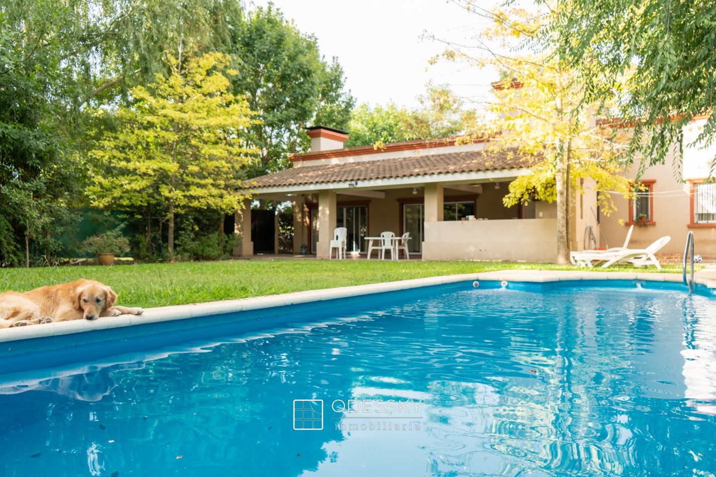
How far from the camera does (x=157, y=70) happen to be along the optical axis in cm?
1467

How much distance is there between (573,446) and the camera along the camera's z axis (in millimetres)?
2512

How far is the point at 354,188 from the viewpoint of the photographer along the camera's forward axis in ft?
51.6

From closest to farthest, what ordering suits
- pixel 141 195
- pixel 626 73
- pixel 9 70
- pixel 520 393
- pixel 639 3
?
pixel 520 393
pixel 639 3
pixel 626 73
pixel 9 70
pixel 141 195

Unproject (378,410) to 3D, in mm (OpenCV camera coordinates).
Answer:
(125, 1043, 3084)

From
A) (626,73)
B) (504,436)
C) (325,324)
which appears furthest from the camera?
(626,73)

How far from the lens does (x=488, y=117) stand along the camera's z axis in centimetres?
1215

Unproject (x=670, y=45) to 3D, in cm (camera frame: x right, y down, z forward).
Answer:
(265, -163, 431)

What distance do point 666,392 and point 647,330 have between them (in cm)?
238

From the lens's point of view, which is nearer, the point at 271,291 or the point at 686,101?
the point at 686,101

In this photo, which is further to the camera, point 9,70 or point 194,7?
point 194,7

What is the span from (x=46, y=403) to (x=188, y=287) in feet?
10.4

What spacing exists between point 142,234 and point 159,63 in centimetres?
504

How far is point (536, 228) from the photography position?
13.6 metres

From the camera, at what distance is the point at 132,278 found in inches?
317

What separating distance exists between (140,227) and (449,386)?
13.4 m

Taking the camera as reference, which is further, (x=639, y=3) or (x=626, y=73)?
(x=626, y=73)

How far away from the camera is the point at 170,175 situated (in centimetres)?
1391

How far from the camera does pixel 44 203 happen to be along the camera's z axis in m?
11.4

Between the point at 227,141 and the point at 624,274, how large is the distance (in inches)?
488

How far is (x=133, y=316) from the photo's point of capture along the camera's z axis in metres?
4.34

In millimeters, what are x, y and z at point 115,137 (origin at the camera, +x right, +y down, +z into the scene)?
(-7113, -2953, 14914)

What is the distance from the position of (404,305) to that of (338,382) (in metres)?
3.80
